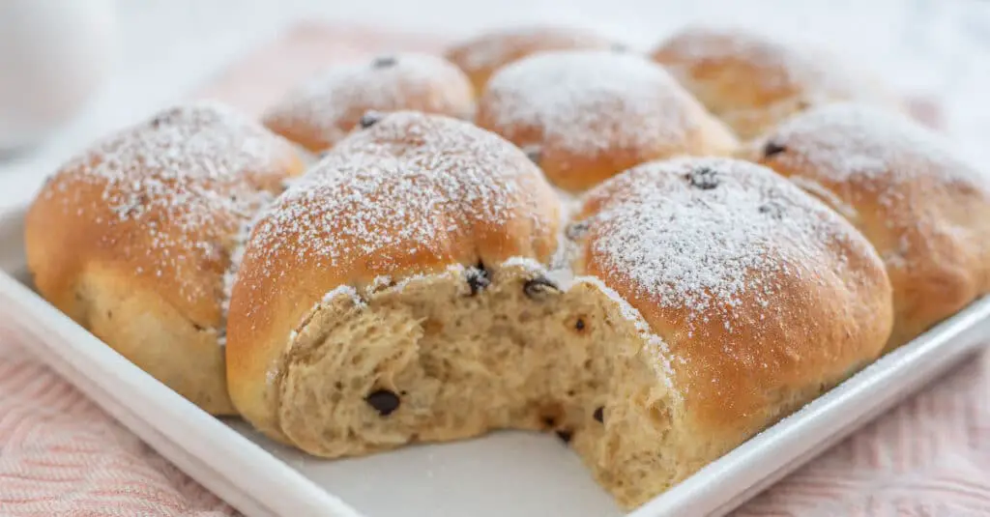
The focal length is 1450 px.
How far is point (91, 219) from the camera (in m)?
0.35
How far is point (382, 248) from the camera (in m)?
0.32
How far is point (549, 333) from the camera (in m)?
0.34
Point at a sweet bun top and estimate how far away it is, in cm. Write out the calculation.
Position in the image: (381, 228)
Edges: (230, 320), (518, 151)
Apparent size = sqrt((518 - 230)^2 + (320 - 151)^2) = 334 px
Physical size: about 7.7 cm
Distance = focal length * physical size / apparent size = 1450 * 7.7 / 334 = 33.4 cm
